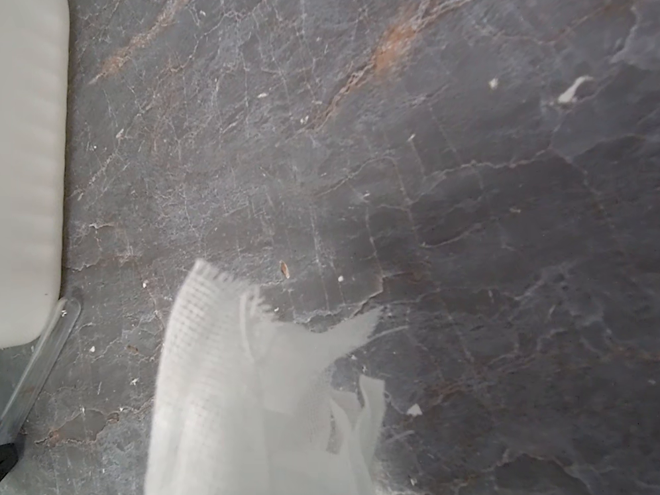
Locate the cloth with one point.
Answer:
(234, 421)

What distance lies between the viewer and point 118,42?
24.0 centimetres

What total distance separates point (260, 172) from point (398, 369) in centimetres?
9.1

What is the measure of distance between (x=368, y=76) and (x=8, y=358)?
30.3 centimetres

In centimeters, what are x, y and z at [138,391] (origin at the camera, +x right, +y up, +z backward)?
(-10.0, -7.0, -21.3)

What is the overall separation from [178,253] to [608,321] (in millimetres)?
164

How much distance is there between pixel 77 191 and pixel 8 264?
0.06 metres

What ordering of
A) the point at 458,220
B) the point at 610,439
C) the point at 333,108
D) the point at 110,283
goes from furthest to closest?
1. the point at 110,283
2. the point at 333,108
3. the point at 458,220
4. the point at 610,439

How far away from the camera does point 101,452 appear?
0.22 meters

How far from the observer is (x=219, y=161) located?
197 millimetres

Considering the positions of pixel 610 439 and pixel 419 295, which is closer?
pixel 610 439

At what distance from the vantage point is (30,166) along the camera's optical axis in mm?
231

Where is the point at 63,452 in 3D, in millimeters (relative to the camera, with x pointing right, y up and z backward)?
(-164, -118, -242)

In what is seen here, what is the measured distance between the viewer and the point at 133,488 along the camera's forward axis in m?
0.21

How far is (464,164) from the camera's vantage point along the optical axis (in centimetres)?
14.8

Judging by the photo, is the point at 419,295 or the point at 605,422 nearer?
the point at 605,422

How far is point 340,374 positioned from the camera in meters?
0.16

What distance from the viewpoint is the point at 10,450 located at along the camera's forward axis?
0.26 m
